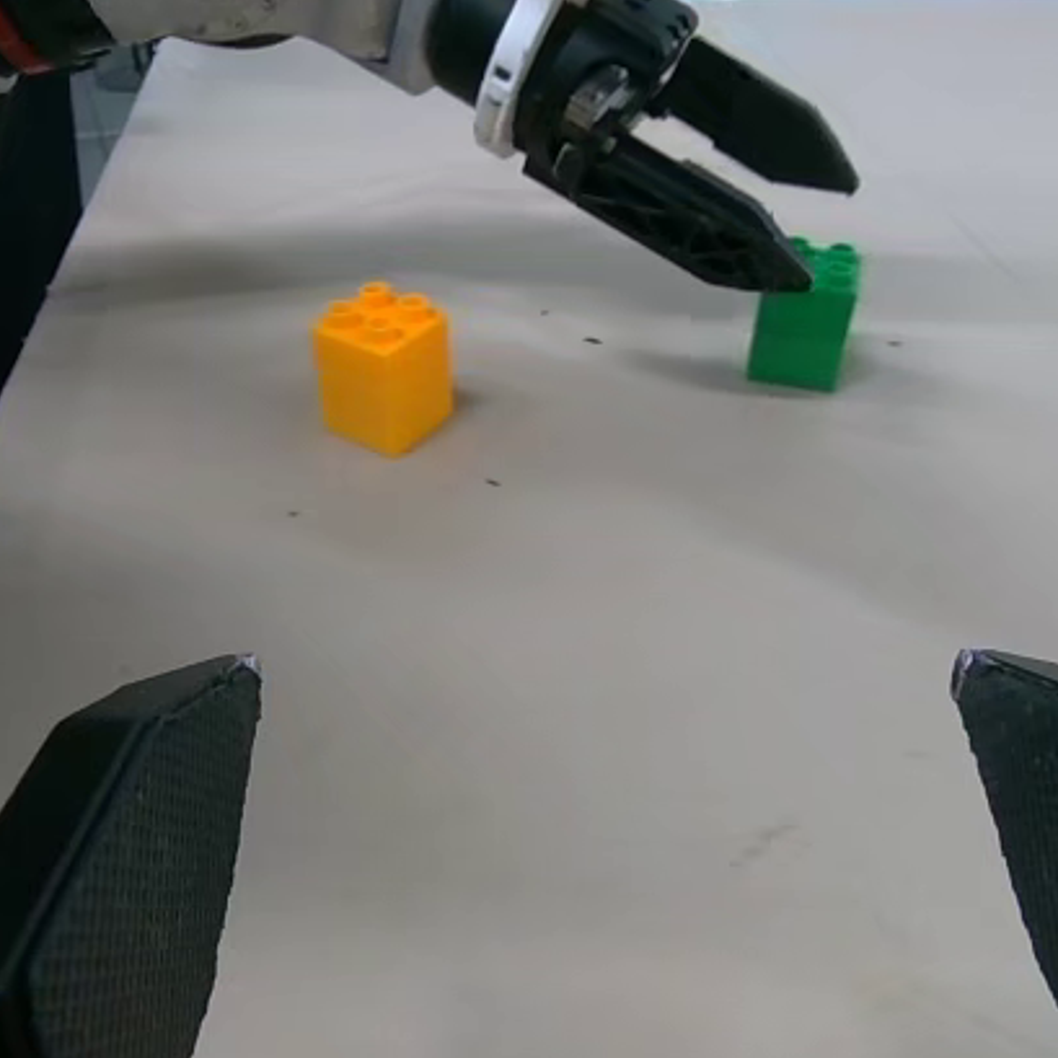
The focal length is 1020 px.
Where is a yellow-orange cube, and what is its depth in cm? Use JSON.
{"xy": [381, 366], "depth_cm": 29.2}
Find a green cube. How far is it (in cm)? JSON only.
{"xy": [805, 322], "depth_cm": 33.0}
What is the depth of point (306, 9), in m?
0.306
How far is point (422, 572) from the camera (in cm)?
27.0
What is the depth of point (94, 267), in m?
0.401
